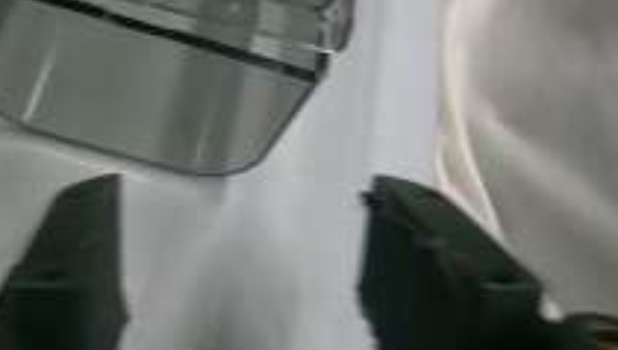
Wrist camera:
The z-distance from the camera to pixel (610, 230) is 198 mm.
The depth of the box at (48, 16) is 96 mm.
Of pixel (501, 125) and pixel (245, 286), the one farther from the camera is pixel (501, 125).
